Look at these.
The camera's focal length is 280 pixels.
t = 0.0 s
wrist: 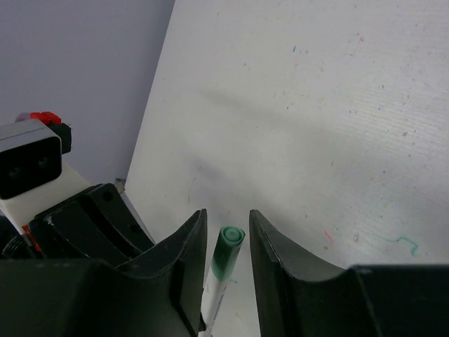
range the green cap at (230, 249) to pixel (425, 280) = 10.1 centimeters
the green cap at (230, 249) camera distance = 12.8 centimeters
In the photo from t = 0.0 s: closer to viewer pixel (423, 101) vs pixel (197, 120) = pixel (423, 101)
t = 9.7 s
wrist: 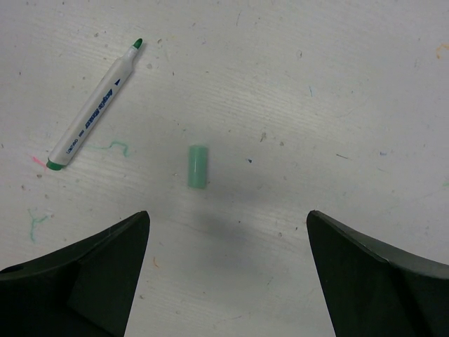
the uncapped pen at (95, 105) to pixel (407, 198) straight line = 24.8 centimeters
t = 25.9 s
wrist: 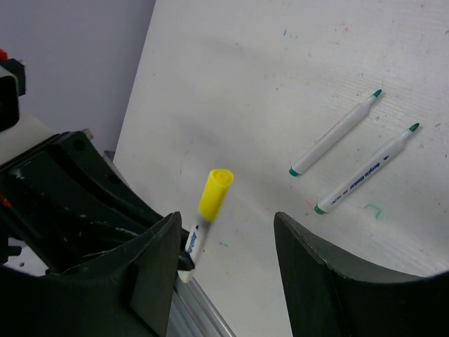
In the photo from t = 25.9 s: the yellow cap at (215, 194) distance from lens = 13.8 centimeters
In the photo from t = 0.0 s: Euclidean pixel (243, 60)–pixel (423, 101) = 22.2 centimeters
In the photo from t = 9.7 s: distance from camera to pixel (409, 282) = 6.6 centimeters
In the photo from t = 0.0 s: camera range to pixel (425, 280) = 3.3 centimeters
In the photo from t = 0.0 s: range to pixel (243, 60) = 35.6 centimeters
